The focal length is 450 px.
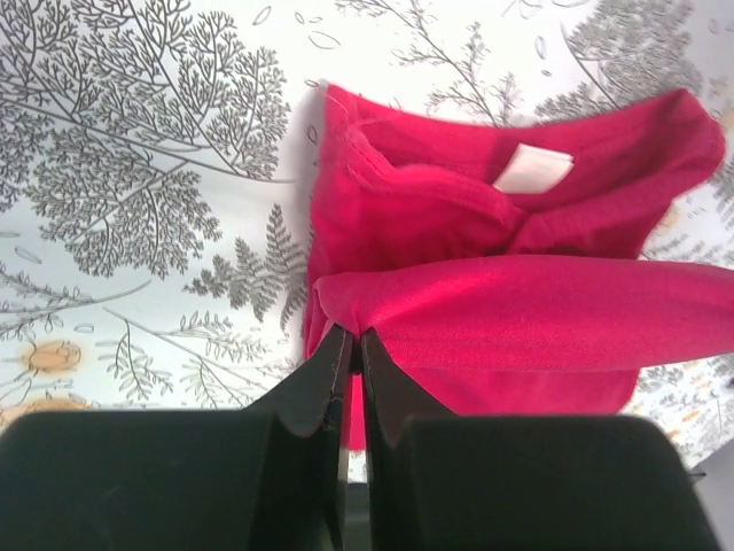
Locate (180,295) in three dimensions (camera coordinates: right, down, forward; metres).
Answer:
(-0.075, 0.007, 0.190)

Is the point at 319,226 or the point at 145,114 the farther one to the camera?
the point at 319,226

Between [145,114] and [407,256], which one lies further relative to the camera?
[407,256]

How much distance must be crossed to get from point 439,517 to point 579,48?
0.667 ft

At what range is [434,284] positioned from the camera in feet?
0.503

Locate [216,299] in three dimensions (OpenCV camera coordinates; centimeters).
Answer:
(-6.2, 0.8, 19.8)

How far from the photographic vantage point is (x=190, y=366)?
0.217 metres

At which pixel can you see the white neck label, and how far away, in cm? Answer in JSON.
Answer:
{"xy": [532, 170], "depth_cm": 18.7}

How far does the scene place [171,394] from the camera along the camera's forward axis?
22.4 centimetres

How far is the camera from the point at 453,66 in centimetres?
16.7

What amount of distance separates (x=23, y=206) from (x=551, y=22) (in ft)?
0.656

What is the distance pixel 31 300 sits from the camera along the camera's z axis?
0.559 feet

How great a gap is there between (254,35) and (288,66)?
14mm

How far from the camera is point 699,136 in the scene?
195mm

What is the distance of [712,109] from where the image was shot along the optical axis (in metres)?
0.223

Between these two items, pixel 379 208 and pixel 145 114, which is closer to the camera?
pixel 145 114

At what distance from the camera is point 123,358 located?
201 mm

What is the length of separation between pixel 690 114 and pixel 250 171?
0.194 m

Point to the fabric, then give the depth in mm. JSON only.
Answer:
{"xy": [516, 310], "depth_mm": 160}
